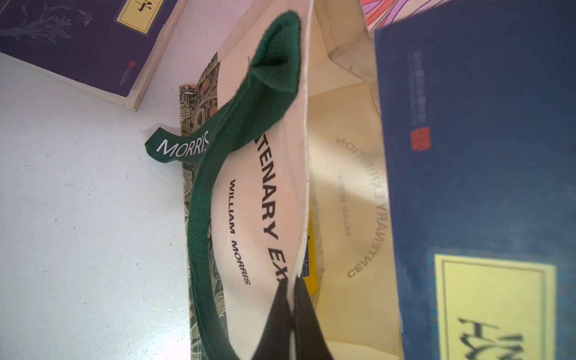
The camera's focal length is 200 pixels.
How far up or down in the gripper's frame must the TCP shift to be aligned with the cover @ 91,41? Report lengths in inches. 4.4 in up
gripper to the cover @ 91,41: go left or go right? left
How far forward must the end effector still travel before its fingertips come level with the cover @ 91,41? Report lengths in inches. 7.2 in
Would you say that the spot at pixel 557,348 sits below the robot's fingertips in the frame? yes
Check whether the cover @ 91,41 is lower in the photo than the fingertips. no
